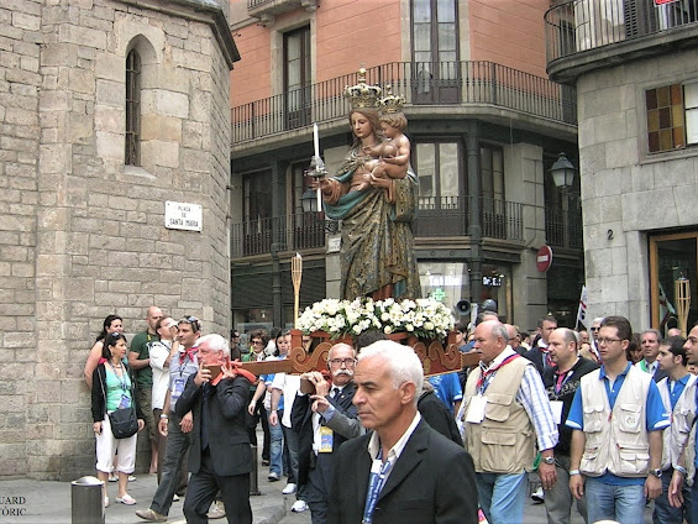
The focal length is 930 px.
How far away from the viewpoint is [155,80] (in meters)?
13.3

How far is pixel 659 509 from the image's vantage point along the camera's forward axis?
740 centimetres

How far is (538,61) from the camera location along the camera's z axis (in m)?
25.8

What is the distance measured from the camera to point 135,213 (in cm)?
1276

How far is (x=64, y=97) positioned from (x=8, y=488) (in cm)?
500

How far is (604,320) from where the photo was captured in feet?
21.3

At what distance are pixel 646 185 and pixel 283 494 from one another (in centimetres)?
982

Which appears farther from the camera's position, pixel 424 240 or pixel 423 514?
pixel 424 240

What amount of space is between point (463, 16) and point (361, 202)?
18100 mm

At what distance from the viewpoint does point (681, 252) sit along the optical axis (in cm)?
1689

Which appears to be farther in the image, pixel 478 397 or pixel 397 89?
pixel 397 89

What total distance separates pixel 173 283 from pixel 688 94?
9.97m

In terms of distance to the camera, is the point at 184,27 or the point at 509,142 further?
the point at 509,142

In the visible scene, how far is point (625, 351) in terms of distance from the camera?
6387mm

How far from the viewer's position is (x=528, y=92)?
2536 cm

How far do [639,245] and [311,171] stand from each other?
1107cm

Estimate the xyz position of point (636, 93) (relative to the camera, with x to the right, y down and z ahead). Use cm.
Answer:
(539, -316, 1732)

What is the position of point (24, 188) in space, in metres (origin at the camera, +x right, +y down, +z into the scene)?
(-4.16, -0.94, 11.94)

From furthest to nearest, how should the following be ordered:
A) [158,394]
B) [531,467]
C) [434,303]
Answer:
[158,394] → [434,303] → [531,467]

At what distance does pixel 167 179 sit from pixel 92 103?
4.86 ft

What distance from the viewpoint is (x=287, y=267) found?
26.8 metres

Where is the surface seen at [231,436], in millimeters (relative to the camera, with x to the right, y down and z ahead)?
(-923, 1374, 7310)

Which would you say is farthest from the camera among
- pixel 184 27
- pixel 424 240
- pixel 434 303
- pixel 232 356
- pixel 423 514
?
pixel 424 240
